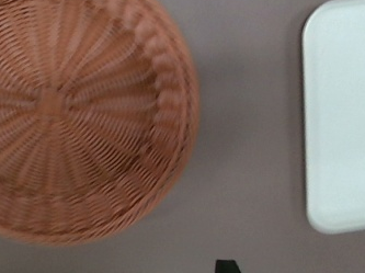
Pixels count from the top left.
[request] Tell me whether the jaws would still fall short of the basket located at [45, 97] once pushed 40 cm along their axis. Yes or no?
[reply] No.
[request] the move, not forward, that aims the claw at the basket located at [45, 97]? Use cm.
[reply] 7.0 cm left and 3.8 cm up should do it.
